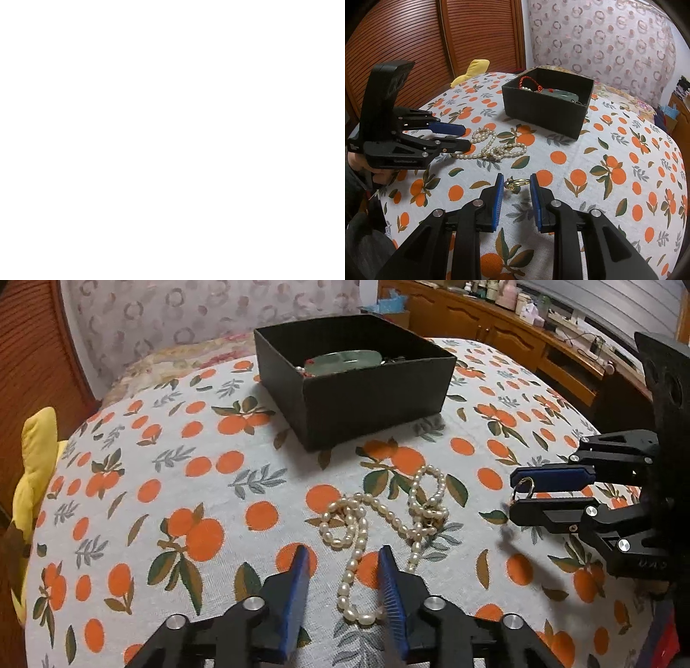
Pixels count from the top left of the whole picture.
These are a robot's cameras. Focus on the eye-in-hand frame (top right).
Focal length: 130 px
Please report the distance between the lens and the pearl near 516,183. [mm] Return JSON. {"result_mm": 129}
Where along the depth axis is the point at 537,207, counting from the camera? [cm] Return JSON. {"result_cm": 7.7}
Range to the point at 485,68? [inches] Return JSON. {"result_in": 23.0}
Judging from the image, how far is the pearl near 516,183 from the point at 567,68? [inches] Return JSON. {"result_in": 85.1}
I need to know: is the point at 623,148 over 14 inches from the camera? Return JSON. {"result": false}
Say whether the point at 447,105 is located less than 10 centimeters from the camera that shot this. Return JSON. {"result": false}
